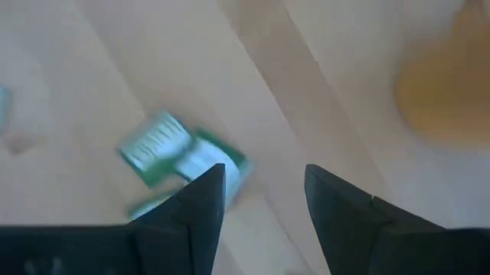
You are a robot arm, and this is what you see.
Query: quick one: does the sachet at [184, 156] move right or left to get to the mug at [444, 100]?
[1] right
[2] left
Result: [1]
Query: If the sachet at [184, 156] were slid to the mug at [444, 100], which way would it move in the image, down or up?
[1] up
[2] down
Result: [1]
